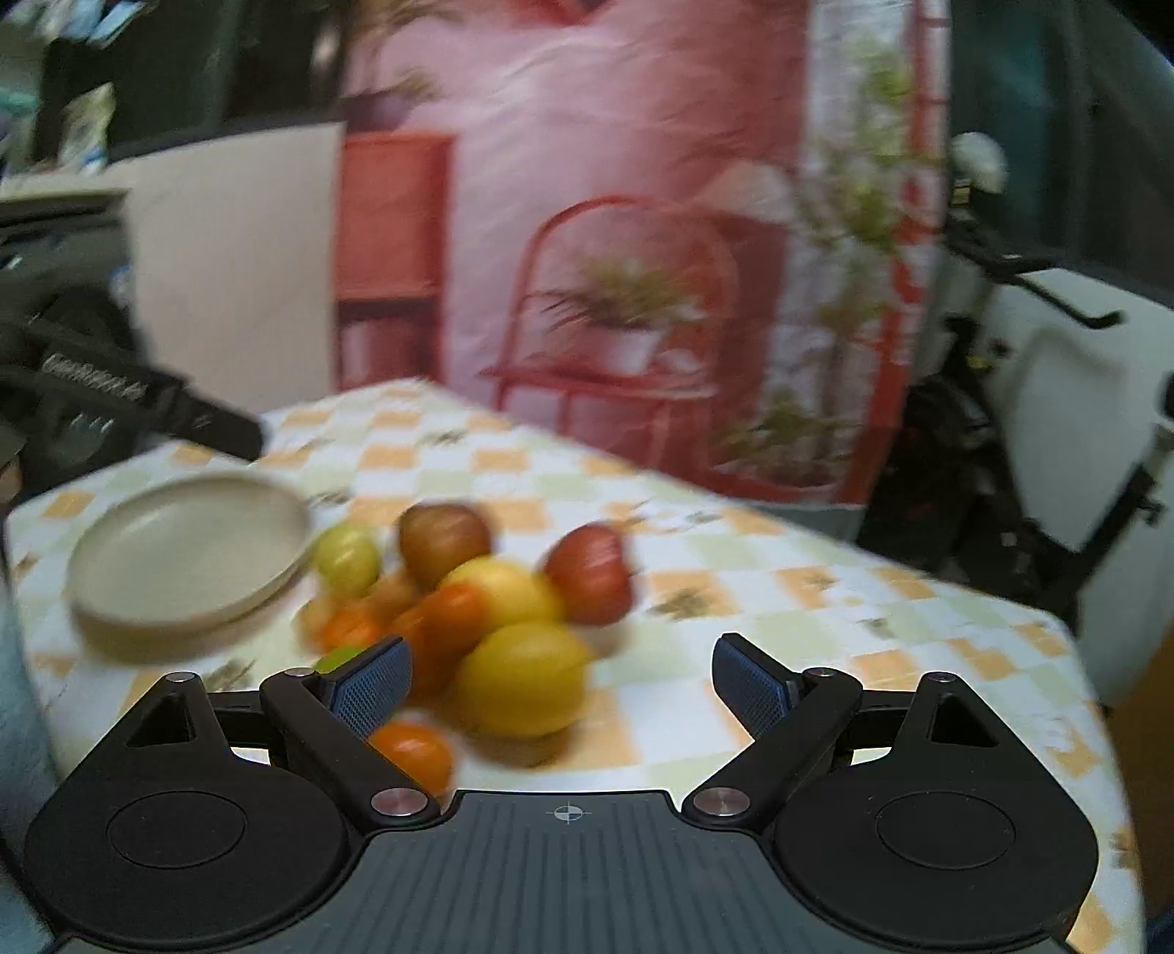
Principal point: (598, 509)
What is the position of the lemon in mm, measured from the camera along the axes x right, y down, z forward?
(-17, 74, 233)
